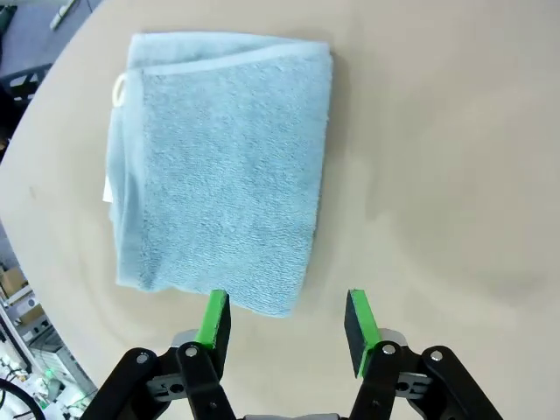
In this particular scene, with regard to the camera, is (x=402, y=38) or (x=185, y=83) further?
(x=185, y=83)

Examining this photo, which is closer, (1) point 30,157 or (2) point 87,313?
(1) point 30,157

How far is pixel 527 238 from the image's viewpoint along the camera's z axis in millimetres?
160

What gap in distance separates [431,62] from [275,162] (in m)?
0.115

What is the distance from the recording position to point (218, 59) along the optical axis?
195mm

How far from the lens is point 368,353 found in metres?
0.096

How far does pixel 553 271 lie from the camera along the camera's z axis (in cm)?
15.7

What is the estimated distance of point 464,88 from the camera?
0.488 ft

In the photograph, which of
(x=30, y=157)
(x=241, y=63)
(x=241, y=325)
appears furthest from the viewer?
(x=30, y=157)

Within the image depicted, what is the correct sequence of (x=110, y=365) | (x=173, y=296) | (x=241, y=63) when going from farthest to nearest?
(x=110, y=365)
(x=173, y=296)
(x=241, y=63)

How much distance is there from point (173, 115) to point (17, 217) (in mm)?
472

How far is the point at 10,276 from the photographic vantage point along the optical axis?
49.79 inches

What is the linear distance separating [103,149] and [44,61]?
210.1 cm

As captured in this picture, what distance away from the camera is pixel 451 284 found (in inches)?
7.58

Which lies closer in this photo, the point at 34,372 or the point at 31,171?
the point at 31,171

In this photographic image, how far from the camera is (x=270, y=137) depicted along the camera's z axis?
0.197 metres

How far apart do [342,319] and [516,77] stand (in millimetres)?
210

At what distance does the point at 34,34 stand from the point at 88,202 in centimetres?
228.0

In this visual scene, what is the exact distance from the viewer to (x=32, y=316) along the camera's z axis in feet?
4.267

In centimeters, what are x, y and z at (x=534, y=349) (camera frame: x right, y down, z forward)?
(20.3, 10.6, 18.0)

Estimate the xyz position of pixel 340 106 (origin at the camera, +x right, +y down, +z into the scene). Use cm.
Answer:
(3.6, -6.7, 18.1)

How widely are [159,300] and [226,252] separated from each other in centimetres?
14.2

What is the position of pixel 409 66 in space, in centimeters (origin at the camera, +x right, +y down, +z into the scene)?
(7.3, -8.5, 15.7)
